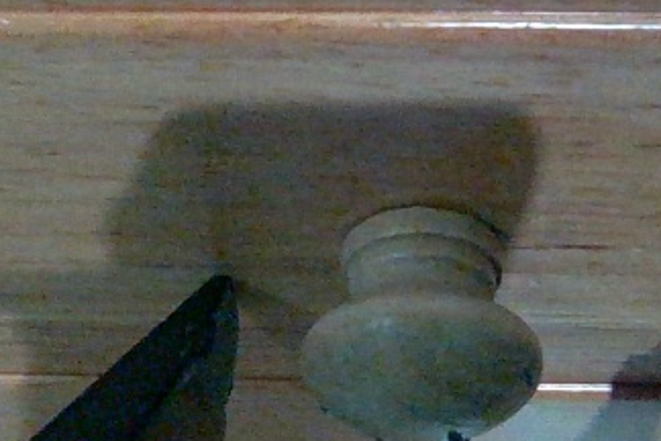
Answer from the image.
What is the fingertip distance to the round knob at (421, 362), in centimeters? 2.5
